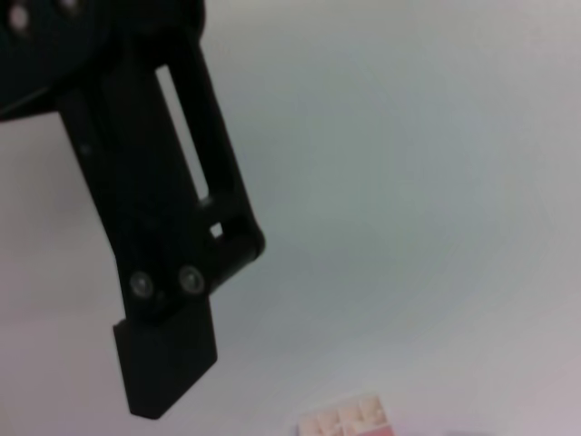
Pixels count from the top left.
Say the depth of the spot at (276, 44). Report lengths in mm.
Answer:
233
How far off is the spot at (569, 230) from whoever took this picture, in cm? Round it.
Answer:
21
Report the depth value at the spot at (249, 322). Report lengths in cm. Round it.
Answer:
21
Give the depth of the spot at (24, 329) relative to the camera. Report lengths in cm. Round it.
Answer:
22
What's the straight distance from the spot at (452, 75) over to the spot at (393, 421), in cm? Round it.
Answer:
14
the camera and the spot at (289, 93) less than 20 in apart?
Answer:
yes
